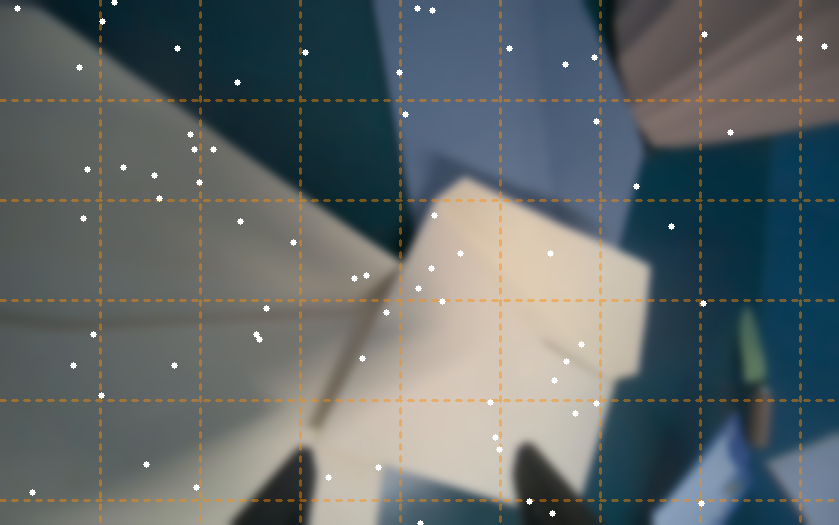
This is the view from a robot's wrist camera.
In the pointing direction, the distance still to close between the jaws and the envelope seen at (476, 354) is 2.5 inches.
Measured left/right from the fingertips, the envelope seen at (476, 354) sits 1.3 inches right.
